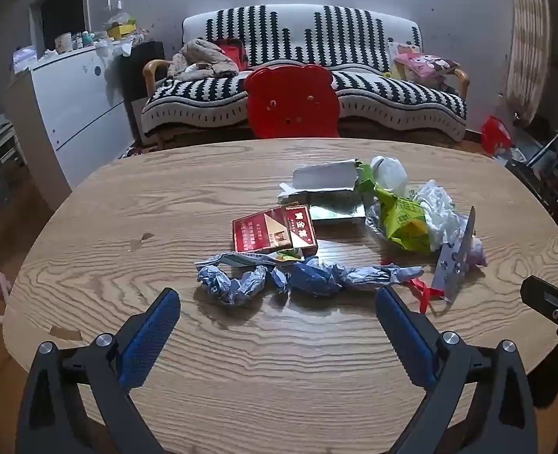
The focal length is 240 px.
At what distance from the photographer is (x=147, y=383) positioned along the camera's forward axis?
0.168 meters

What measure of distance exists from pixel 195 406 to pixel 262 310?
117 millimetres

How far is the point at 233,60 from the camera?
1.113 meters

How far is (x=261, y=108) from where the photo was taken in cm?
69.0

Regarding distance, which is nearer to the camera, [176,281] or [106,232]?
[176,281]

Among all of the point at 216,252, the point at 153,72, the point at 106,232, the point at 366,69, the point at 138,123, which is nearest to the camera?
the point at 216,252

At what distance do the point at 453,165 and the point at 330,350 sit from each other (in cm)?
49.8

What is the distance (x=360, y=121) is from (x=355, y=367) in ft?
3.349

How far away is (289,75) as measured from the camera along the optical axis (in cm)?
67.8

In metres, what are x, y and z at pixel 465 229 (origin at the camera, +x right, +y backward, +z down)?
(0.210, -0.212, 0.005)

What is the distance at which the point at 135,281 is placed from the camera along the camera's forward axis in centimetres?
25.3

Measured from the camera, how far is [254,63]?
47.01 inches

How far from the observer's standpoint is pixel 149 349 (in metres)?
0.076

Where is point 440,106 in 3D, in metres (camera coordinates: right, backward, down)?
(0.782, -0.861, -0.572)

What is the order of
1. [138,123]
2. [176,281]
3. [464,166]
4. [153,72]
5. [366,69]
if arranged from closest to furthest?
[176,281] → [464,166] → [153,72] → [366,69] → [138,123]

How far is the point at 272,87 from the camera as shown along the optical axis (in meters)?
0.681

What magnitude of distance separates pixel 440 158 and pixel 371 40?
122.2cm

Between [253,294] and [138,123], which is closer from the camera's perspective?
[253,294]

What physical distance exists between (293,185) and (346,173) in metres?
0.086

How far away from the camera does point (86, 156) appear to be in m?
0.996

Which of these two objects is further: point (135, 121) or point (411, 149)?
point (135, 121)

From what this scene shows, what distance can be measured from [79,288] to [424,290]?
430 millimetres

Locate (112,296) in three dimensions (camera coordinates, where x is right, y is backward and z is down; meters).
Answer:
(-0.202, -0.235, 0.086)
